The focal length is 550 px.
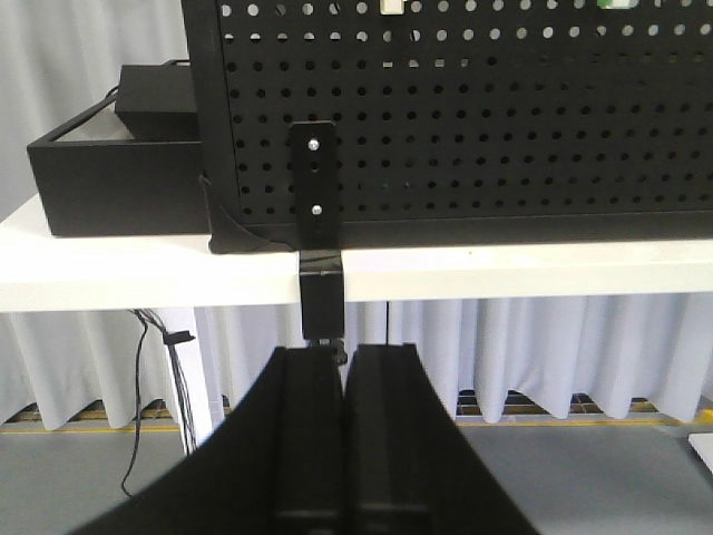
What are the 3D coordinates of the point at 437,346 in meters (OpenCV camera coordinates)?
(0.222, 0.241, 1.287)

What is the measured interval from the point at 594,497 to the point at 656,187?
1.058m

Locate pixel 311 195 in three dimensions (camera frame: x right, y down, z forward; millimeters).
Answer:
(-21, -33, 371)

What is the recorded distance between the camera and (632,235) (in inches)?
15.65

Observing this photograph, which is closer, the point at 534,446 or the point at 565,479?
the point at 565,479

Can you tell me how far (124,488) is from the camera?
119.9 cm

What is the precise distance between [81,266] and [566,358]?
118.2 cm

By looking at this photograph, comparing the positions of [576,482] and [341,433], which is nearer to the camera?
[341,433]

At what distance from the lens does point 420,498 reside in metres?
0.071

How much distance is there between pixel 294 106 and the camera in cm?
34.8

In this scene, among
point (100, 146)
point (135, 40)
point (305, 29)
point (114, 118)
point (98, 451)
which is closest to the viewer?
point (305, 29)

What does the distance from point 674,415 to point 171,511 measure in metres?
1.606

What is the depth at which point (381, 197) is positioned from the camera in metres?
0.377

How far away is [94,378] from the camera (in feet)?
4.516

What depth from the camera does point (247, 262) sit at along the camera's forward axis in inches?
15.41

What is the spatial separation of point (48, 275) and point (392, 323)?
0.922m

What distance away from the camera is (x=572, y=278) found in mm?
382

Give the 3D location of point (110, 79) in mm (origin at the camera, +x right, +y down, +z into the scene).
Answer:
(-437, -310, 1036)

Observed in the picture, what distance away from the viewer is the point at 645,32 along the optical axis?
0.334 meters

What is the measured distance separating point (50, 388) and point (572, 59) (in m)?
1.372

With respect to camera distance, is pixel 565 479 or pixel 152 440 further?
pixel 152 440

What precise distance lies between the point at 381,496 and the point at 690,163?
389mm

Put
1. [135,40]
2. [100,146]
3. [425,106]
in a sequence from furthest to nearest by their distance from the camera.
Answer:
[135,40] → [100,146] → [425,106]
